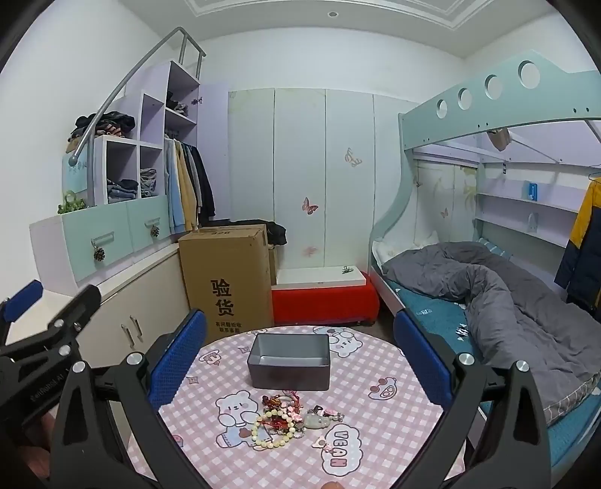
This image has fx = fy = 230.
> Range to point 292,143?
~1.62 m
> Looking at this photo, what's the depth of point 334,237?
~1.81 m
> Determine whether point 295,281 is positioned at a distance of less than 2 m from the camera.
yes
